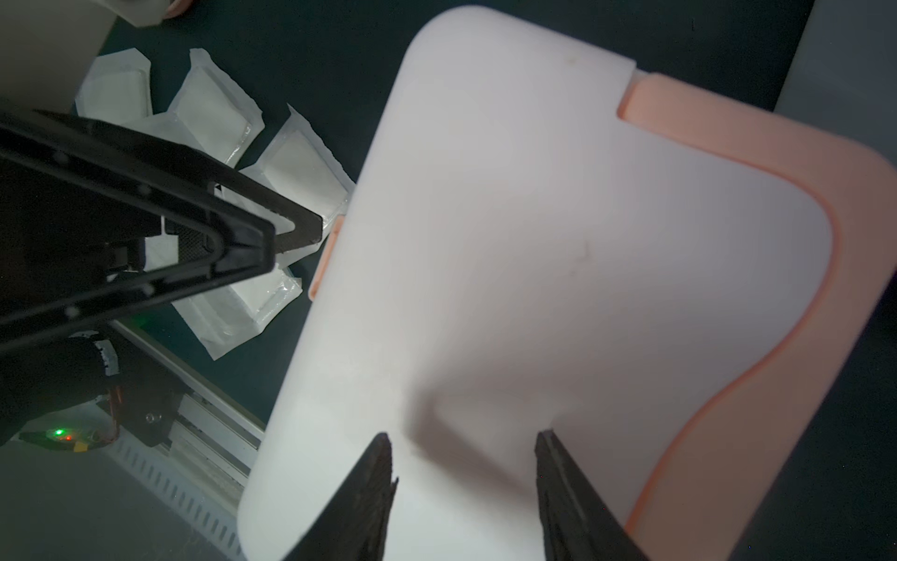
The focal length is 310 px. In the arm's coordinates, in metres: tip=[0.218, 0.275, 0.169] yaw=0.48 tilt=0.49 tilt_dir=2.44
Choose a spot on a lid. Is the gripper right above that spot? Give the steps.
Lid: pixel (559, 243)
Going straight down, the gripper lands at: (463, 436)
Offset right in the picture ~ 0.031 m
Offset up in the picture ~ 0.061 m
Picture right, in the arm's axes = (cos(yaw), sin(yaw)) = (cos(0.48), sin(0.48)) = (0.887, 0.462)
Picture up, in the arm's axes = (-sin(yaw), cos(yaw)) = (-0.462, 0.887)
Move = offset right * picture right + offset up * picture up = 0.031 * (0.887, 0.462) + 0.061 * (-0.462, 0.887) = (-0.001, 0.068) m
Goal = tip + move = (0.218, 0.275) + (-0.001, 0.068) = (0.217, 0.343) m
Length of the move = sqrt((-0.001)**2 + 0.068**2) = 0.068 m
Lined up (within 0.02 m)? 0.068 >= 0.02, so no
